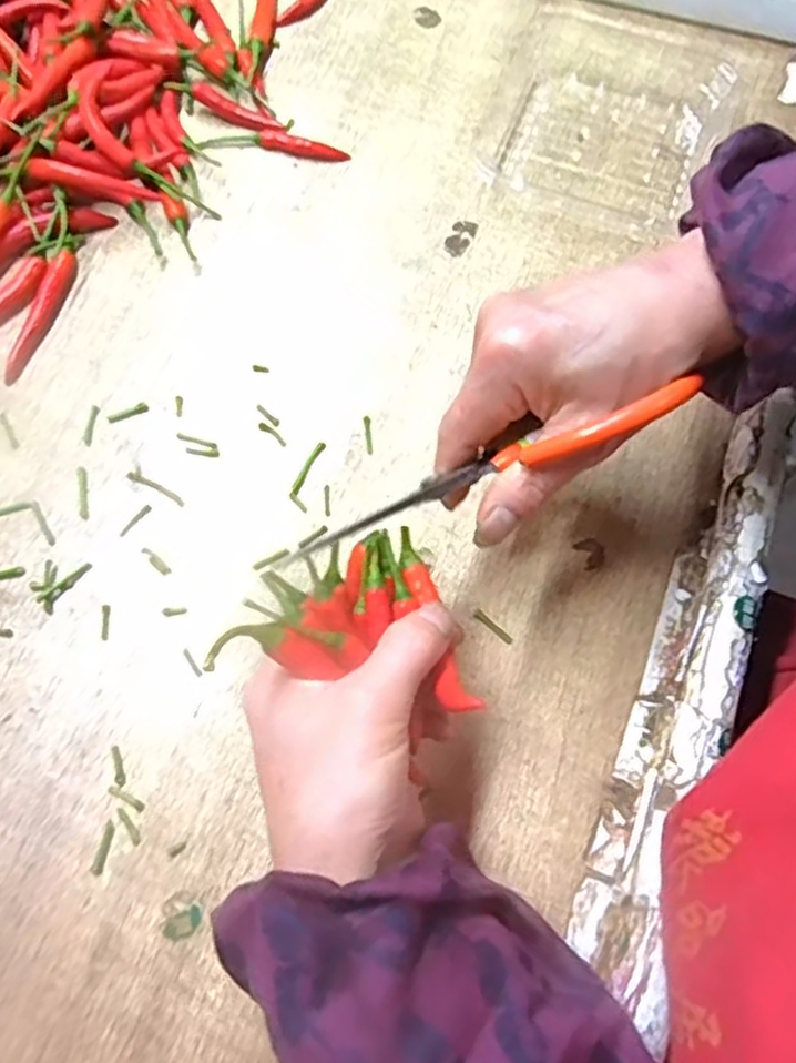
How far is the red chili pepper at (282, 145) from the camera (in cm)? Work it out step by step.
Edges: (197, 143), (350, 157)
True size ≈ 9.1 cm
Apparent size = √((350 - 197)² + (157 - 143)²) = 154 px
Focal length ≈ 800 px
Distance from the camera = focal length · true size / apparent size = 800 · 9.1 / 154 = 47.3 cm
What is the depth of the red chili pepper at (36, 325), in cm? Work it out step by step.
Edges: (70, 251), (9, 385)
True size ≈ 7.9 cm
Apparent size = √((70 - 9)² + (385 - 251)²) = 147 px
Distance from the camera = focal length · true size / apparent size = 800 · 7.9 / 147 = 43.0 cm
